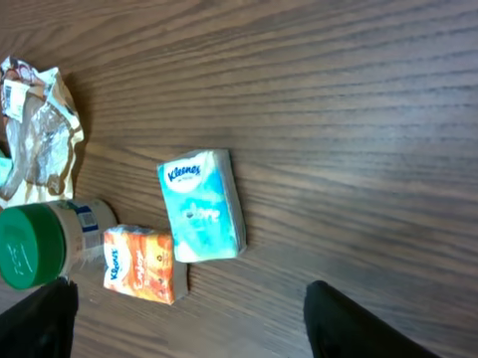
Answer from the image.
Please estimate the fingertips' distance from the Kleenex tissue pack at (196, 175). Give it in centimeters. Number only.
13.2
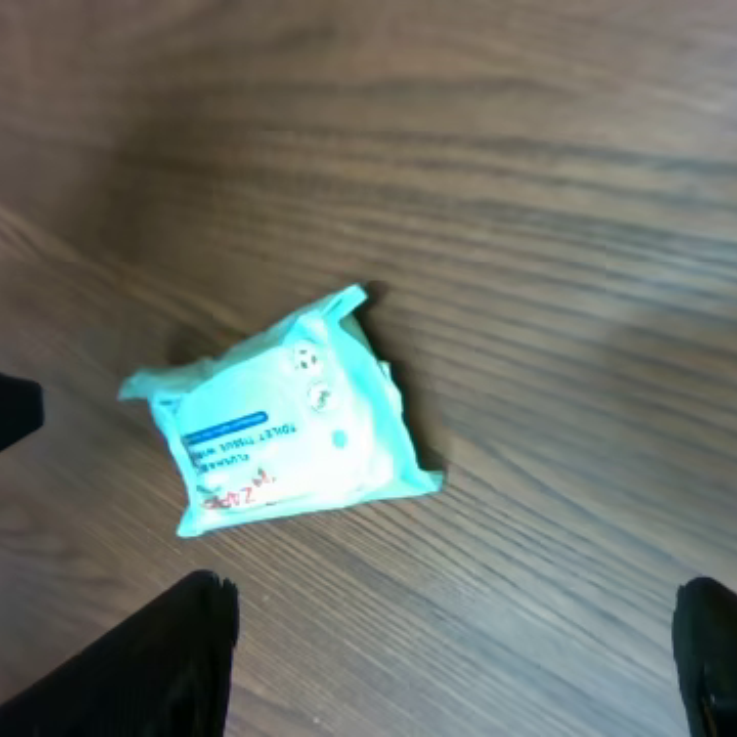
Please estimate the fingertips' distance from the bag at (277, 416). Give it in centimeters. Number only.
15.8
